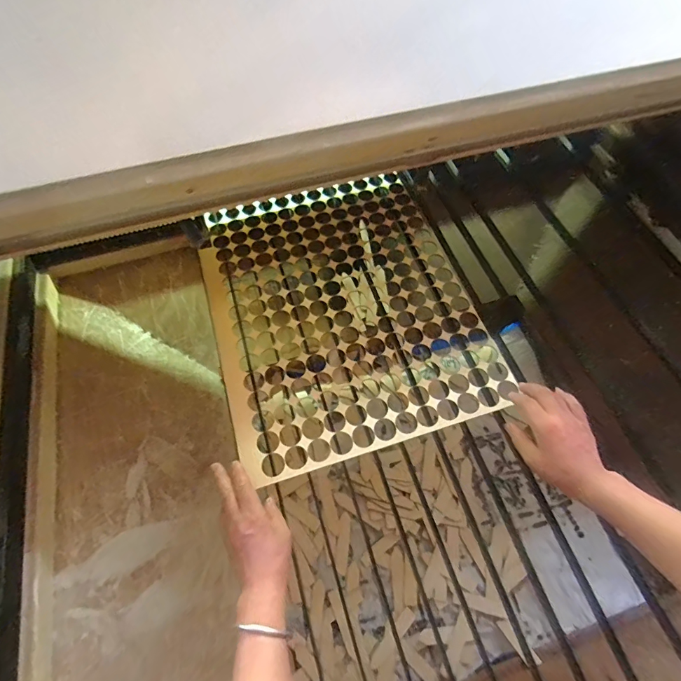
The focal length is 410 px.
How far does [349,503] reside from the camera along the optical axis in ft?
2.88

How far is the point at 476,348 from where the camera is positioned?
702 millimetres

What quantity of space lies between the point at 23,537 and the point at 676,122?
1.42 metres

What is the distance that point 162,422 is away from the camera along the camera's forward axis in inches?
32.63

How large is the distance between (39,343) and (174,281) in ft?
0.95

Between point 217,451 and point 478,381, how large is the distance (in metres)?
0.54

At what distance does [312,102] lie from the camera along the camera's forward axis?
37.68 inches

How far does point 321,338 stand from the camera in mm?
719

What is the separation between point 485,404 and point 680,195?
2.446ft

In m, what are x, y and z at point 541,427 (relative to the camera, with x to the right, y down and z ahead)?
(0.263, 0.114, 0.533)

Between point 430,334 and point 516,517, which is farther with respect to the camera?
point 516,517

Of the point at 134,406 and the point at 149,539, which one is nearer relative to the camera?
the point at 149,539

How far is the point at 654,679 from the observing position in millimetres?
620

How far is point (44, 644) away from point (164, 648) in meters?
0.16

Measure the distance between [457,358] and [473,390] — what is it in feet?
0.20

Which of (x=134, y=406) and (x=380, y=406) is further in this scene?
(x=134, y=406)

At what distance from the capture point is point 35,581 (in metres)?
0.59

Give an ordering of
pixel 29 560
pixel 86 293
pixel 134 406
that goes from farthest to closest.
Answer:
pixel 86 293
pixel 134 406
pixel 29 560

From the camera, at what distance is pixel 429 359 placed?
2.292 ft

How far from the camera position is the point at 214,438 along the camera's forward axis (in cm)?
85.9

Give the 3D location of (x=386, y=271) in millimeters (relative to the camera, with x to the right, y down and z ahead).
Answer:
(89, -133, 789)

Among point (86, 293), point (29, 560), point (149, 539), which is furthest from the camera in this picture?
point (86, 293)

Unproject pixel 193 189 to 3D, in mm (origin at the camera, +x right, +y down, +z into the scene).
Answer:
(-162, -165, 447)
